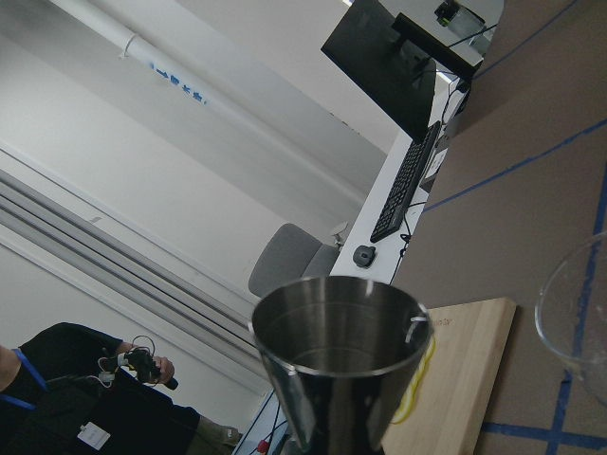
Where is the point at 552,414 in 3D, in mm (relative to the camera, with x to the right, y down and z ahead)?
(219, 163, 387)

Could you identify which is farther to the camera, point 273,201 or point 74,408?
point 273,201

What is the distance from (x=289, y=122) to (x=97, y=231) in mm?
2177

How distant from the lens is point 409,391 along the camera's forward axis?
0.550 metres

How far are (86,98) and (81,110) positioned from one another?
0.091 metres

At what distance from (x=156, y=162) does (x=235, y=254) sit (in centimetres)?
75.5

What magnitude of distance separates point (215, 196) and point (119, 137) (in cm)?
67.5

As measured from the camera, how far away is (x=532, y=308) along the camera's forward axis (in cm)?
48.1

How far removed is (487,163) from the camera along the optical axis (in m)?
0.762

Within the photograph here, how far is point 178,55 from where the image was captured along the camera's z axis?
265.6cm

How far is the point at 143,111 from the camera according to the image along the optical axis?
279.1 centimetres

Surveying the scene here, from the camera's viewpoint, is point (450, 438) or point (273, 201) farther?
point (273, 201)

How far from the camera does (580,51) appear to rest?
69.8 centimetres

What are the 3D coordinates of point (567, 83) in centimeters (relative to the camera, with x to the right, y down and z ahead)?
(40.8, -22.7, 68.0)

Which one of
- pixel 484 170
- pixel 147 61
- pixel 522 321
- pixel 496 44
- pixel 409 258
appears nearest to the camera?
pixel 522 321

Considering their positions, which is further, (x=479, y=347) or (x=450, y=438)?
(x=479, y=347)

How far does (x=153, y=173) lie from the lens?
8.899ft

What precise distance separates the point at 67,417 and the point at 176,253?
62.11 inches

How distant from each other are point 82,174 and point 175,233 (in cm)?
62.8

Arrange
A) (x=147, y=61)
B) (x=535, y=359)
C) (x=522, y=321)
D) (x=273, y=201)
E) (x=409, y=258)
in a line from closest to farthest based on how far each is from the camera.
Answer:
1. (x=535, y=359)
2. (x=522, y=321)
3. (x=409, y=258)
4. (x=147, y=61)
5. (x=273, y=201)

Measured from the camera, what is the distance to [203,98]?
2.604 meters

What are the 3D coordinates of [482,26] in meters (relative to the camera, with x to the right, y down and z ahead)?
(0.495, -0.567, 1.222)

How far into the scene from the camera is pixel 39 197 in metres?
0.618
